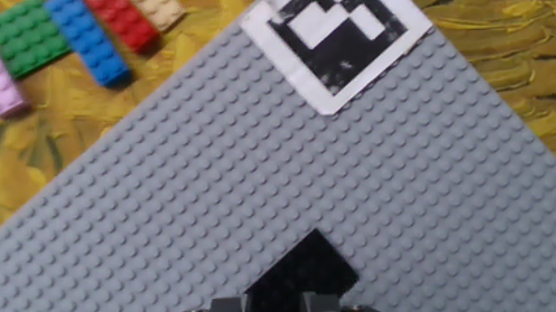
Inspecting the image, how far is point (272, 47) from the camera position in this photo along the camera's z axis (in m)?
0.286

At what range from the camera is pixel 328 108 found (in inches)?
11.26

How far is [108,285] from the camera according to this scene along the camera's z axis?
11.24 inches

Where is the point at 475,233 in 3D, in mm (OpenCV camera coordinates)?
(95, 37, 283)

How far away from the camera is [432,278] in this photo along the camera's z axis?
28.1 cm

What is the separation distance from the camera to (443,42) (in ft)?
0.932

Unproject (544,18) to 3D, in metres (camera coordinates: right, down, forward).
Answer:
(0.131, -0.068, 0.288)

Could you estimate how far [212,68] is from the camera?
11.27 inches

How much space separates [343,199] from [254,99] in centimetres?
6.5

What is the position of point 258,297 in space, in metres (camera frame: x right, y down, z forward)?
(-0.009, 0.067, 0.282)

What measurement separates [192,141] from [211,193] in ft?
0.089

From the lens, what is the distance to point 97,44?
0.281 meters

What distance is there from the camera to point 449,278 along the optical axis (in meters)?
0.282

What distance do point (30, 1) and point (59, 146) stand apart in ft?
0.234

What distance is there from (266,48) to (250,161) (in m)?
0.056

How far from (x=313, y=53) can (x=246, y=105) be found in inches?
1.63

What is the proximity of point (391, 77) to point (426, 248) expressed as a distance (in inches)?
3.32

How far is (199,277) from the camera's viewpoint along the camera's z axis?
0.283 metres
